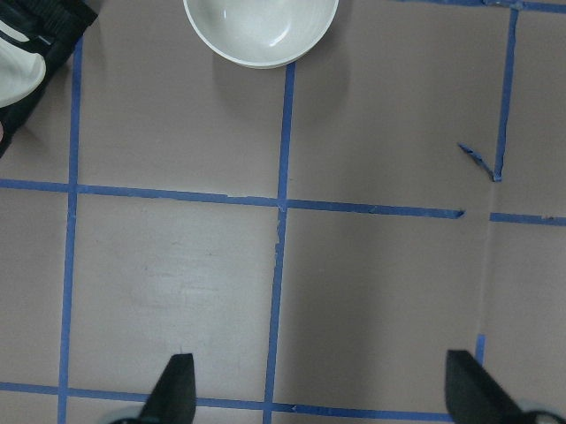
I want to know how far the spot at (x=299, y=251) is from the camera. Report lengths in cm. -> Approx. 46.7 centimeters
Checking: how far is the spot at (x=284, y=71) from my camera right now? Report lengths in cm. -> Approx. 45.6 centimeters
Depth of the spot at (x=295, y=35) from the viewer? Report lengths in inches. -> Approx. 17.6 inches
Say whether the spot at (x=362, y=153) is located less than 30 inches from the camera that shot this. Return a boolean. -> True
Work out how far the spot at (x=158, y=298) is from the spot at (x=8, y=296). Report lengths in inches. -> Approx. 6.9 inches
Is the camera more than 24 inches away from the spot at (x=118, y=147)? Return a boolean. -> False
